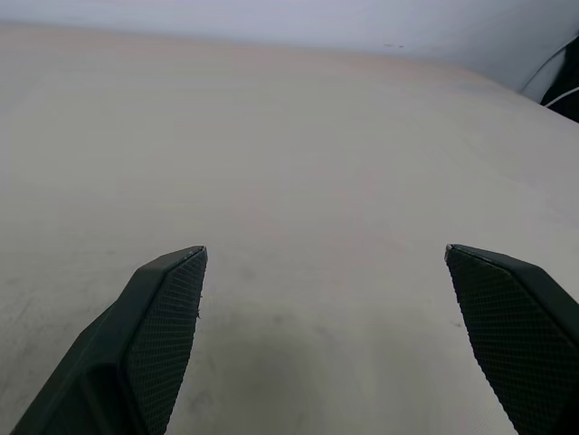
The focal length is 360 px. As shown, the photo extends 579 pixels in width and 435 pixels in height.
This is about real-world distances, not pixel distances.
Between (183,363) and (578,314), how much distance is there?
83mm

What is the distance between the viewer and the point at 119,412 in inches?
2.36

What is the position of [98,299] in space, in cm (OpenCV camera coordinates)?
(-8.1, 3.5, 15.3)

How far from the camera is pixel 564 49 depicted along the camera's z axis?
841mm

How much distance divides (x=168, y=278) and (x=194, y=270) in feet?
0.06

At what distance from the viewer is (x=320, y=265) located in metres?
0.18

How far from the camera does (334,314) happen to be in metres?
0.16

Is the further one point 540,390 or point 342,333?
point 342,333

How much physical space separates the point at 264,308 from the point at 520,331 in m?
0.10

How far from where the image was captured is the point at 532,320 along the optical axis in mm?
69

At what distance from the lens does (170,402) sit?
0.08 m

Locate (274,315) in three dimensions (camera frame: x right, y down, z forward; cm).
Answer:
(-0.5, 4.3, 15.7)

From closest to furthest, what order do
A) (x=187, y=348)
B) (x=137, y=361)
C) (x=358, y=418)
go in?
(x=137, y=361) < (x=187, y=348) < (x=358, y=418)

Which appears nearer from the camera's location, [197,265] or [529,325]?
[529,325]

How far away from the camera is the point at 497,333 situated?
0.264 ft

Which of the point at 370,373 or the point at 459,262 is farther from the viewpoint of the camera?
the point at 370,373

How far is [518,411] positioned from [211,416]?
0.09 meters

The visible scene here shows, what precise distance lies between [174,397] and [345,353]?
84 millimetres

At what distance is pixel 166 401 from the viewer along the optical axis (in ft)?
0.24

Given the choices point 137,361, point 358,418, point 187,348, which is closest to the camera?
point 137,361

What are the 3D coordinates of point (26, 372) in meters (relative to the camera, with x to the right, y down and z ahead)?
(-0.093, 0.055, 0.127)

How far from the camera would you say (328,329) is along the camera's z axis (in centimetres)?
15.4
